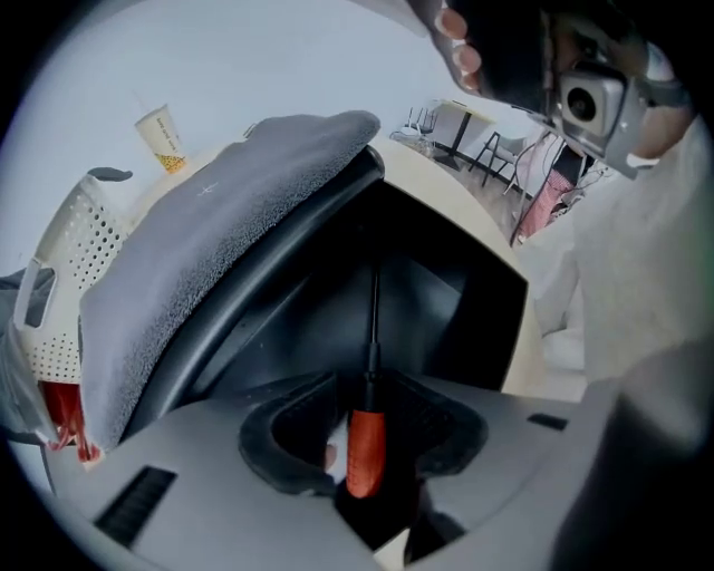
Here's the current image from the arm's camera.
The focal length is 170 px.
what is distance of the spot at <282, 196> to the camera
I need it in cm.
Answer: 6.7 centimeters
Is the spot at <450, 160> at less than 230 centimeters from the camera?
Answer: yep
Next: the spot at <494, 205> or the spot at <405, 180>, which is closer to the camera?
Answer: the spot at <405, 180>
Which one is deeper in the image, the spot at <377, 287> or the spot at <396, 151>?
Answer: the spot at <396, 151>
what is distance of the spot at <485, 248> to the camera
I need it in cm.
Answer: 9.1 centimeters
How far is it from the spot at <405, 180> over to the spot at <485, 248>, in cm?
Answer: 17.4 centimeters
